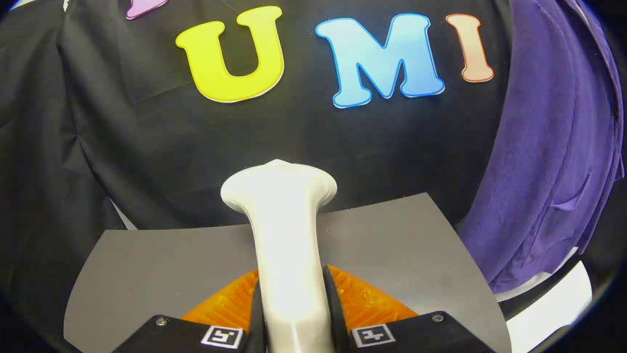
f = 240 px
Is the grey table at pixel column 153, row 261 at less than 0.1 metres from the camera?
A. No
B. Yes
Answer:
A
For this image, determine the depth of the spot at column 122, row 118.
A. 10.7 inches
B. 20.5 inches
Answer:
B
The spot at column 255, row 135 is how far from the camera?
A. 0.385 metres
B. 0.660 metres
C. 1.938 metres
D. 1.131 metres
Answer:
B
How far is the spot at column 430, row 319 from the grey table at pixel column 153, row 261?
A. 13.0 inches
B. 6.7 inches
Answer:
A
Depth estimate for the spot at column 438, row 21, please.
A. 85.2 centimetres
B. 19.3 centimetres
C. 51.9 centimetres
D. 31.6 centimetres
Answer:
C
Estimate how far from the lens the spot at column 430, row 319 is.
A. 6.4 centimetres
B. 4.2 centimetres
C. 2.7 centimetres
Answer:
A
